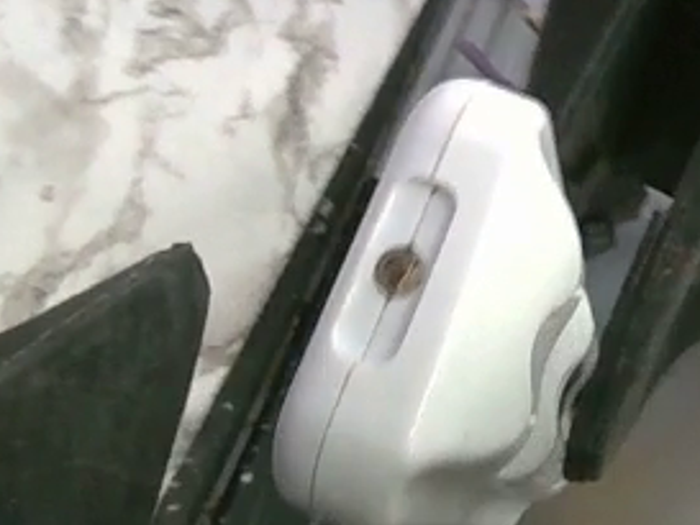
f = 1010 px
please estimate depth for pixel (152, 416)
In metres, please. 0.143 metres
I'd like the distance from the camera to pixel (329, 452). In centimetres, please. 10.0 centimetres
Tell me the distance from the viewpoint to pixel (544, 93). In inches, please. 7.2 inches
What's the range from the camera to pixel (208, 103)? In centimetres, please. 50.6 centimetres
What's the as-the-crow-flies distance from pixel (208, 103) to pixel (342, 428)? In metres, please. 0.423 metres
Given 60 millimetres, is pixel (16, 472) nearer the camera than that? nope
